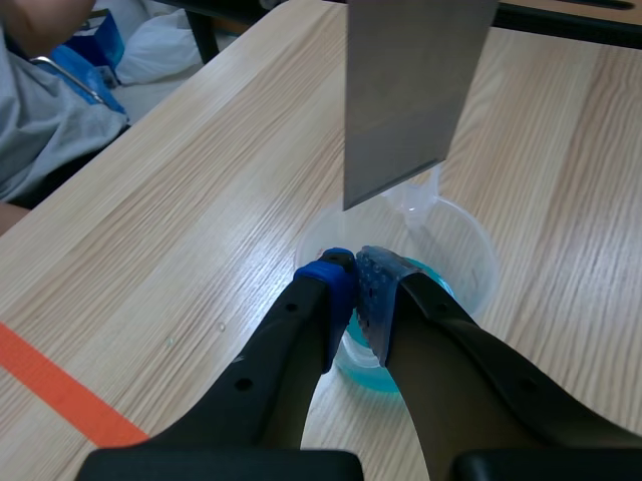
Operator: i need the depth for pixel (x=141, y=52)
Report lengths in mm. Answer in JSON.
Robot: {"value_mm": 1793}
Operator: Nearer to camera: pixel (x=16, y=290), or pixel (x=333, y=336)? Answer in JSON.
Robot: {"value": "pixel (x=333, y=336)"}
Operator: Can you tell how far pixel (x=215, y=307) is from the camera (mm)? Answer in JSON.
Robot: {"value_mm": 279}
